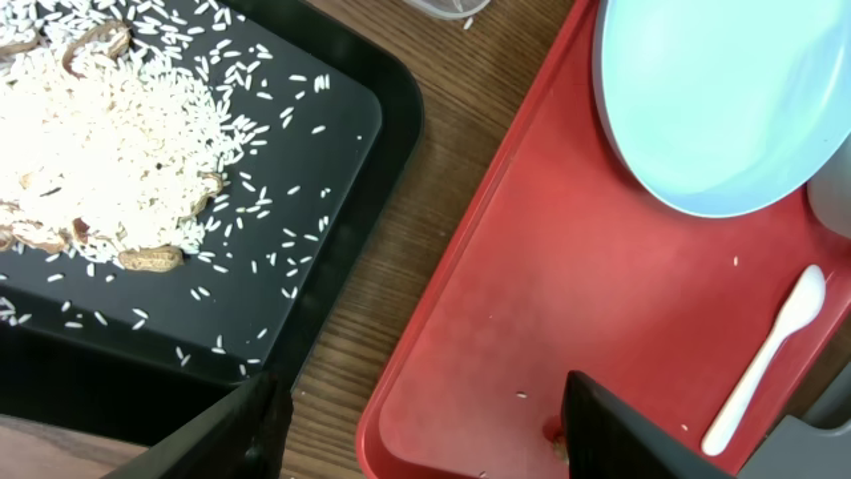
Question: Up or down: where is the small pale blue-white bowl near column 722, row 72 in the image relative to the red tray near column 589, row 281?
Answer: up

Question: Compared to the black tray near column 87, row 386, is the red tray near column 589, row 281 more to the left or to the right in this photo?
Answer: right

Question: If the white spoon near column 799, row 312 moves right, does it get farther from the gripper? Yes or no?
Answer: Yes

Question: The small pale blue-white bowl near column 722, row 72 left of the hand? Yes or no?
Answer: No

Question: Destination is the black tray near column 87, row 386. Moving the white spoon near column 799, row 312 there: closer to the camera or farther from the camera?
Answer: closer

